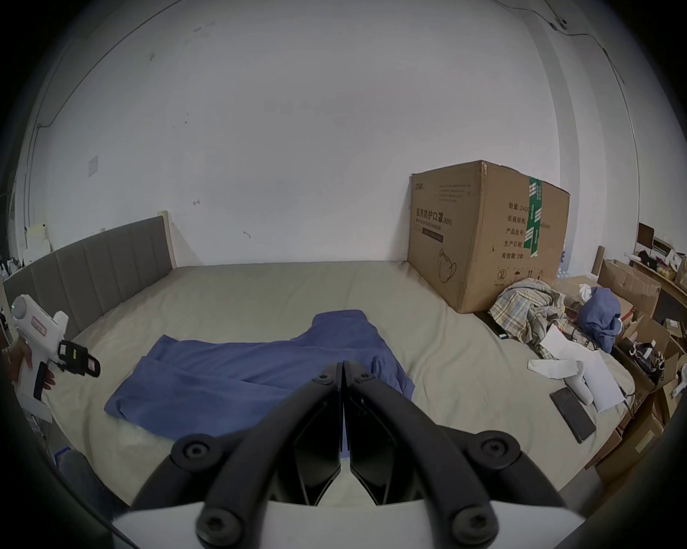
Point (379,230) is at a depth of 1.12m.
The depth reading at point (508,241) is 0.53m.
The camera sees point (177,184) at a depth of 0.96m.
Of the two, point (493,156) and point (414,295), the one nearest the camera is point (414,295).
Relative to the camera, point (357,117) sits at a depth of 0.89m.
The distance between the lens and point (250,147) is 0.93m.
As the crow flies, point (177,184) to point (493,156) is 1.95m.
